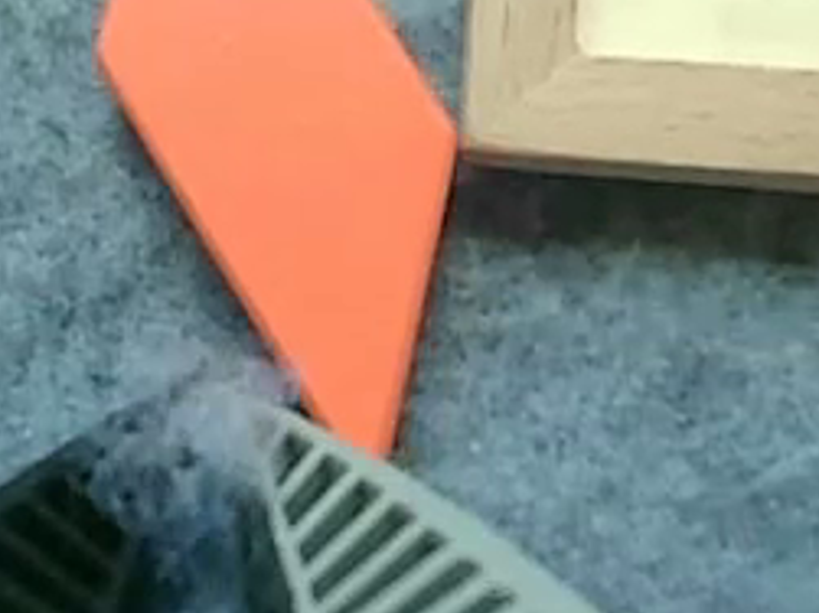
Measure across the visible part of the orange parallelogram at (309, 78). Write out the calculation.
True size ≈ 2.5 cm
Endpoints: (160, 173), (392, 26)
Apparent size = √((392 - 160)² + (173 - 26)²) = 275 px
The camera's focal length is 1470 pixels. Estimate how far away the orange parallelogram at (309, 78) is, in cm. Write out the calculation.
Distance from the camera = focal length · true size / apparent size = 1470 · 2.5 / 275 = 13.4 cm
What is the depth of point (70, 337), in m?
0.139
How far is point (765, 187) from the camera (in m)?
0.135
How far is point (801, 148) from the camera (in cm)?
13.3
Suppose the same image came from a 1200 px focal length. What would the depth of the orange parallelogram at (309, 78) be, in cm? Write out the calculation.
Distance from the camera = focal length · true size / apparent size = 1200 · 2.5 / 275 = 10.9 cm
